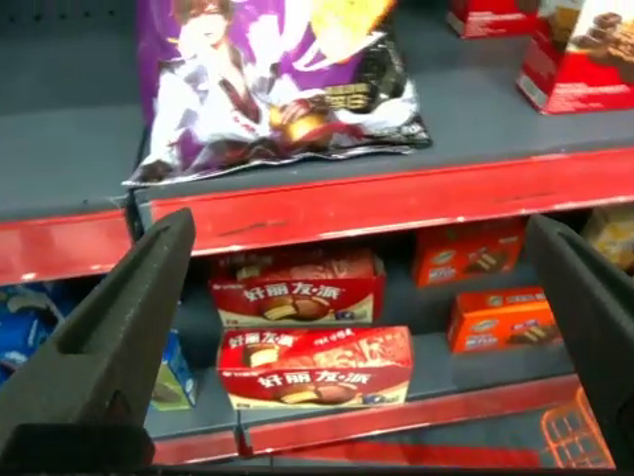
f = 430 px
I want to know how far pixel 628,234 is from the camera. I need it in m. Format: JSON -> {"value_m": 0.637}
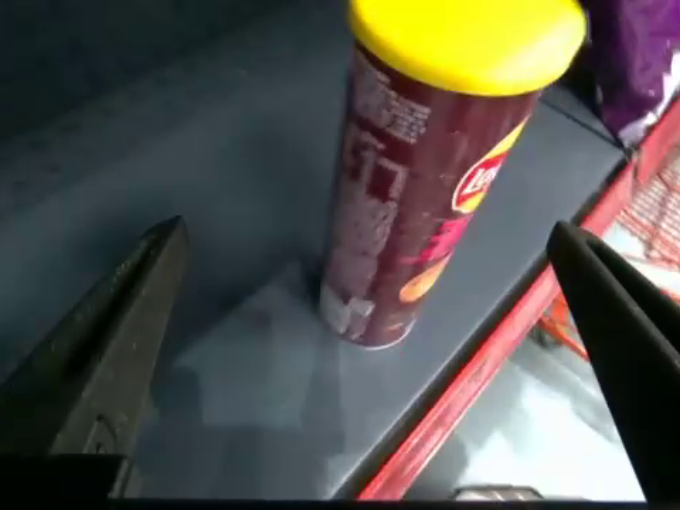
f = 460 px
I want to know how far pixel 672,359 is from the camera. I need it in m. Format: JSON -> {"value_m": 0.082}
